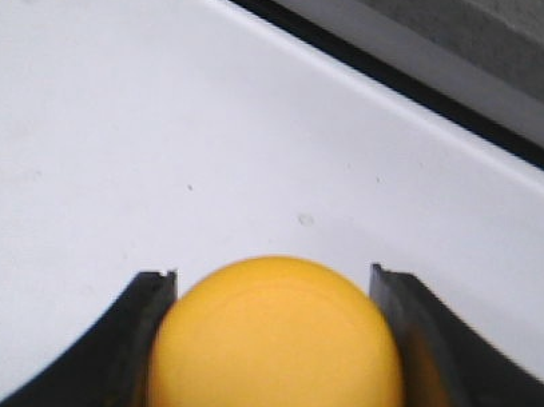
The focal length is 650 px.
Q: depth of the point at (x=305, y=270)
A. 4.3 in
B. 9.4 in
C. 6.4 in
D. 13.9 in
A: A. 4.3 in
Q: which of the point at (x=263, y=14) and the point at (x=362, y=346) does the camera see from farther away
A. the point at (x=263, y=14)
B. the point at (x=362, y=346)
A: A. the point at (x=263, y=14)
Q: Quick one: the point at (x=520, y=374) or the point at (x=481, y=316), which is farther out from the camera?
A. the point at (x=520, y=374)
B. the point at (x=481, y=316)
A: B. the point at (x=481, y=316)
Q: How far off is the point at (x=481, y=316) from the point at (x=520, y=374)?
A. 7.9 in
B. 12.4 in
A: B. 12.4 in
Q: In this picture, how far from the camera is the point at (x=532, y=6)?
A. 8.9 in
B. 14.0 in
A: B. 14.0 in
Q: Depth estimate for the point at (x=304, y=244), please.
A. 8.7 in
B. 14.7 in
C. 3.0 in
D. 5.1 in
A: B. 14.7 in
